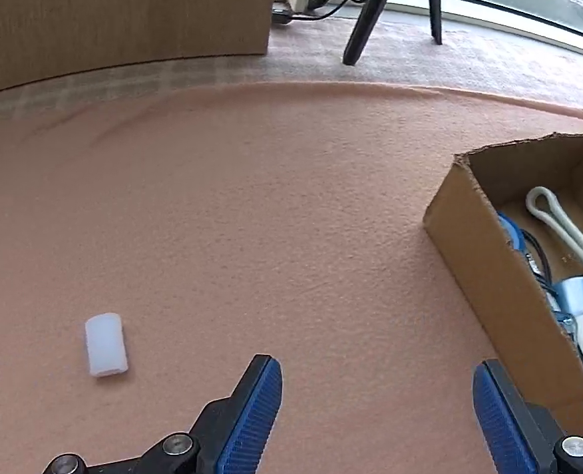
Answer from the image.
<question>Along the viewing direction, how far away is pixel (93, 72) (inches)? Answer in JSON.</question>
<answer>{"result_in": 13.0}</answer>
<question>Determine the distance from pixel (552, 220) to pixel (93, 72). Use inches. Answer in JSON.</question>
<answer>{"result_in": 16.2}</answer>
<question>If I'm looking through this camera, how far away is pixel (552, 220) (inches)? Answer in JSON.</question>
<answer>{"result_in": 10.0}</answer>
<question>Is the camera closer to pixel (506, 251) than to pixel (177, 42)? Answer in JSON.</question>
<answer>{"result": true}</answer>
<question>Please identify which of pixel (542, 108) and pixel (293, 410) is nearest the camera. Answer in JSON.</question>
<answer>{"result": "pixel (293, 410)"}</answer>
